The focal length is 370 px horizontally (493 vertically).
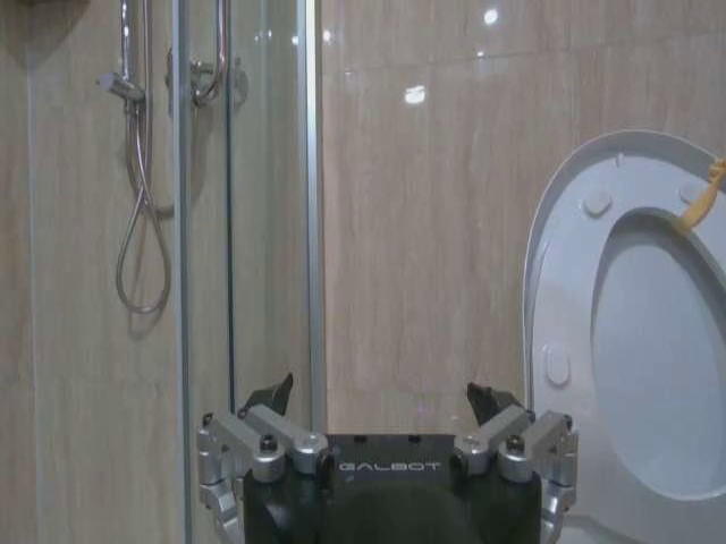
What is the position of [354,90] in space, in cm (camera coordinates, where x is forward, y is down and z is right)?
(92.0, -35.7, -2.6)

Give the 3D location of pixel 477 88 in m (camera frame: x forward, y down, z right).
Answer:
(0.857, -0.336, 0.266)

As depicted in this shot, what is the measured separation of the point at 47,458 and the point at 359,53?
3.830 ft

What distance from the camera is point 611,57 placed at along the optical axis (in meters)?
0.80

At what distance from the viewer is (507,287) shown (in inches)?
33.30

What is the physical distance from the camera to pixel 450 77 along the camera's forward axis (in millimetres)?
871

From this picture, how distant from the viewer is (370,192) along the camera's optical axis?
0.91 m

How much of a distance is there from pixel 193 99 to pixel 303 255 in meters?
0.44

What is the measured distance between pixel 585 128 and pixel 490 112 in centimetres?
20.9

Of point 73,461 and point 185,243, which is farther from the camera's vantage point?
point 73,461

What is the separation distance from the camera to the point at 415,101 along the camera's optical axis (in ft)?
2.91

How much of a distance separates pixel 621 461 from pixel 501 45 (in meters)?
0.70

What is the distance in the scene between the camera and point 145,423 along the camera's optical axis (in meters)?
0.95

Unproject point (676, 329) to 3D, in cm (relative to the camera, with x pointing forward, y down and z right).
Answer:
(53.5, 5.6, 46.5)

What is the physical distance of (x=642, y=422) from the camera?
0.54 m

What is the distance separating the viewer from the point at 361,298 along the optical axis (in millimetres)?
910

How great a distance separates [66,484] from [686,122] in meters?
1.66

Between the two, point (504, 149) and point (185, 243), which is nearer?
point (185, 243)

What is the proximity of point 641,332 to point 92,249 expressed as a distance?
4.007 ft

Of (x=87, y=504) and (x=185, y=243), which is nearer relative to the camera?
(x=185, y=243)

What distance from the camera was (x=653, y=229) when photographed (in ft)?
1.80
